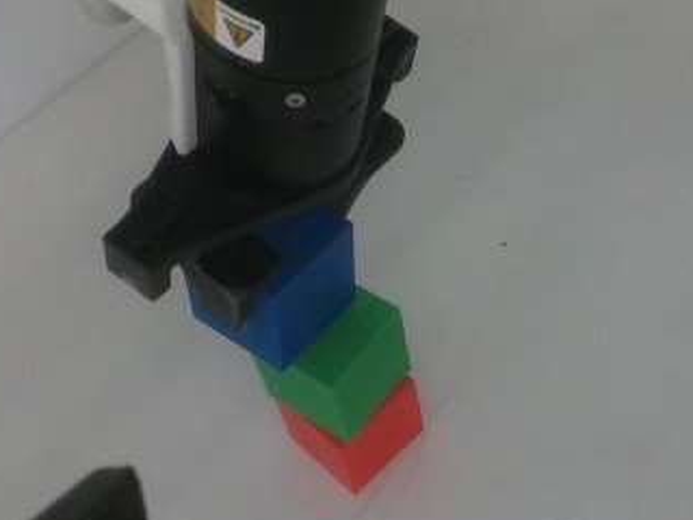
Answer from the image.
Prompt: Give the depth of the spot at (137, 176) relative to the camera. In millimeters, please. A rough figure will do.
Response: I'd say 691 millimetres.

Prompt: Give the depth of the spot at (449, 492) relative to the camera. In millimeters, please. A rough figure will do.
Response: I'd say 493 millimetres.

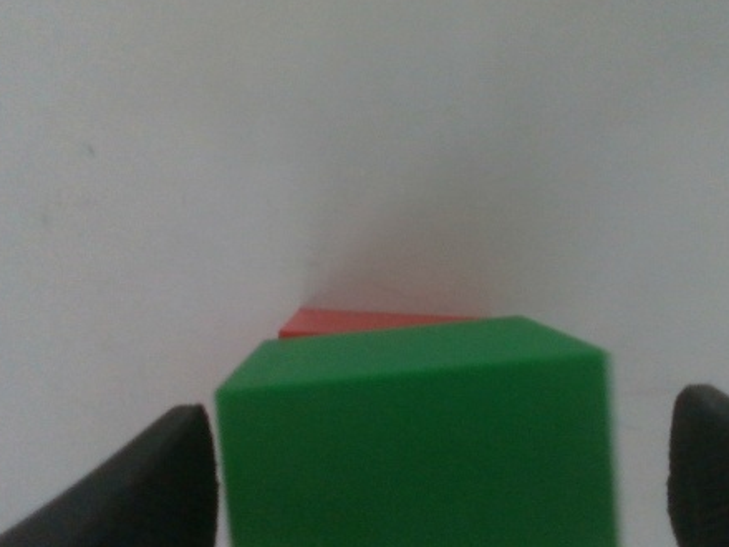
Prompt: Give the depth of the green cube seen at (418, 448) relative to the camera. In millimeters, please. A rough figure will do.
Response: I'd say 107 millimetres.

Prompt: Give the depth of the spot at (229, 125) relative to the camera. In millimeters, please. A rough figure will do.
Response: I'd say 196 millimetres.

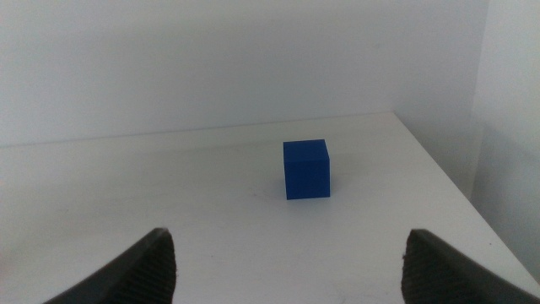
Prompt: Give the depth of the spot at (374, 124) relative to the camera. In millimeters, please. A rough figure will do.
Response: I'd say 633 millimetres.

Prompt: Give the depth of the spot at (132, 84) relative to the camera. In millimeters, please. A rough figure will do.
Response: I'd say 637 millimetres.

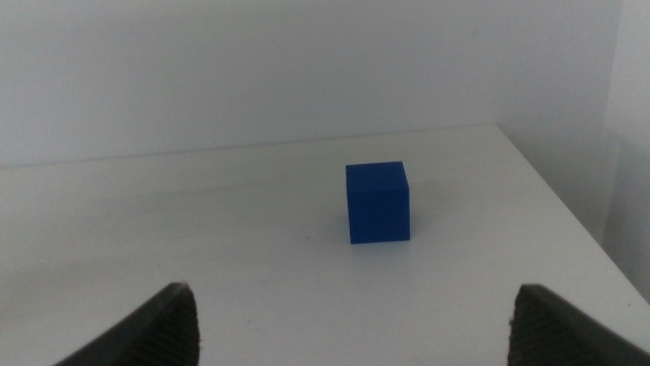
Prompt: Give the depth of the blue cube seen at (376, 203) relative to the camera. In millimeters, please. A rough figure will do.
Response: I'd say 432 millimetres.

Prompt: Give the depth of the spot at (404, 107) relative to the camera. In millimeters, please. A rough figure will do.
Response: I'd say 655 millimetres.

